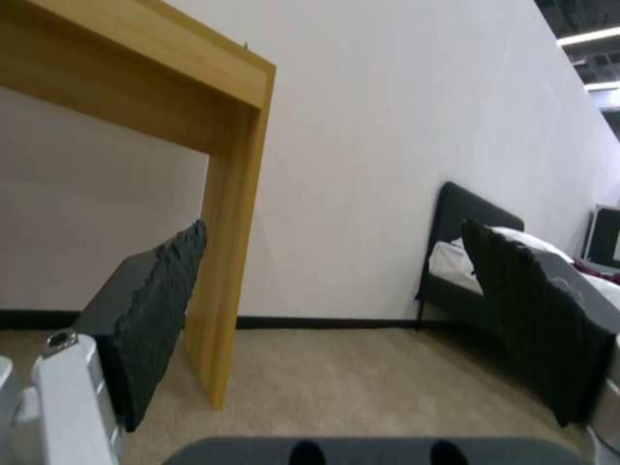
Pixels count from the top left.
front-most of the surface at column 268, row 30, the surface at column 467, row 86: The surface at column 268, row 30
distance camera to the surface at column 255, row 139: 0.89 m
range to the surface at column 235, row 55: 0.83 m
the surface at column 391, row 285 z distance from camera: 2.08 m
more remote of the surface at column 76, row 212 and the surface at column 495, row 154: The surface at column 495, row 154
